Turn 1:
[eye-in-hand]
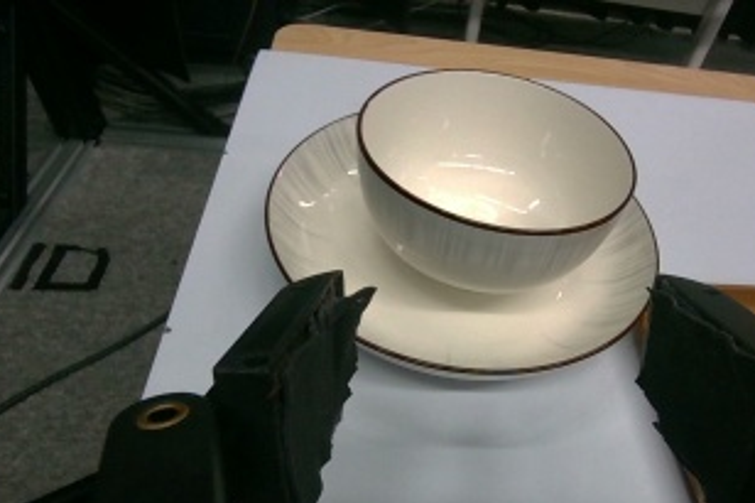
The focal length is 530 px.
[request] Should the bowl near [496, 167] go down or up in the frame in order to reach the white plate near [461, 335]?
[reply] down
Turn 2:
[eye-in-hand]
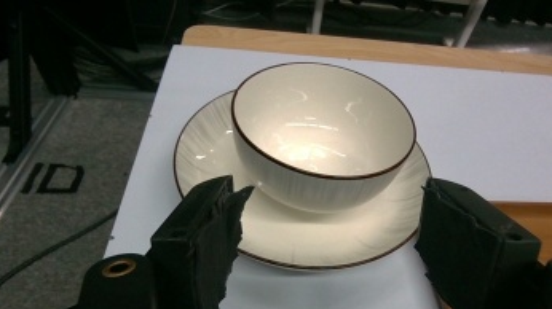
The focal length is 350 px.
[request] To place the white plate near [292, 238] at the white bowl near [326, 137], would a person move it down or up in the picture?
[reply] up
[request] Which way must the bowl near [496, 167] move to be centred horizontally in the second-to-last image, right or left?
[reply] left
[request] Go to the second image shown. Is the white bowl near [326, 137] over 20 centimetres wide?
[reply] no
